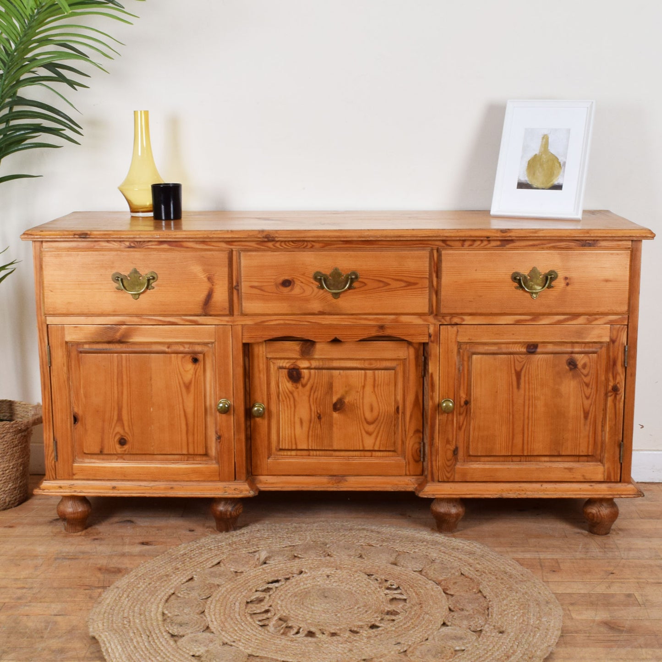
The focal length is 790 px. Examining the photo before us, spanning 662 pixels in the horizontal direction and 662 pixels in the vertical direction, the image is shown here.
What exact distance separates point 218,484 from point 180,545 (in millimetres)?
195

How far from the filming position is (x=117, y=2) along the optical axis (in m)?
2.41

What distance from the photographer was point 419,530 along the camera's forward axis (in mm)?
2271

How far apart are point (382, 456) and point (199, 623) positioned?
69 cm

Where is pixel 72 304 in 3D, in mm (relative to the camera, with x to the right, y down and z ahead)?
(-699, -71, 2146)

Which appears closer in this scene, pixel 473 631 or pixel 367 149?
pixel 473 631

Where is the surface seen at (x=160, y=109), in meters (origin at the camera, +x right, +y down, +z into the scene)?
(-0.54, -0.70, 2.51)

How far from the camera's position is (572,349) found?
2.15 metres

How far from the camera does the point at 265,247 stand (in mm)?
2102

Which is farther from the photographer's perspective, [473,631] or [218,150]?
[218,150]

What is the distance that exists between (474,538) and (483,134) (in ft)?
4.05

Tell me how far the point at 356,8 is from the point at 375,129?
366 mm

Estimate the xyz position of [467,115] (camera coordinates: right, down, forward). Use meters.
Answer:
(0.43, -0.68, 2.49)

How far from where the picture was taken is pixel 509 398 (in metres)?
2.17

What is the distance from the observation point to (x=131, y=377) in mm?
2182

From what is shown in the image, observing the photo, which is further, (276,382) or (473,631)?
(276,382)

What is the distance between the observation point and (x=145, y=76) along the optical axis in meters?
2.49

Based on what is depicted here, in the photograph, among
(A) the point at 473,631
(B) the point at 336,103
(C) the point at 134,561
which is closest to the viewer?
(A) the point at 473,631

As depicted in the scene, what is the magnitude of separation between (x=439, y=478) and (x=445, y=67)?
125 centimetres

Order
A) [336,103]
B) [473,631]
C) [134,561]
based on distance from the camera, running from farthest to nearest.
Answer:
[336,103]
[134,561]
[473,631]

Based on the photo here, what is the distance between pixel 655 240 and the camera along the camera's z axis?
2.55 metres

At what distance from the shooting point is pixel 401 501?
249 centimetres

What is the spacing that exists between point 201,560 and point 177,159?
4.09 feet
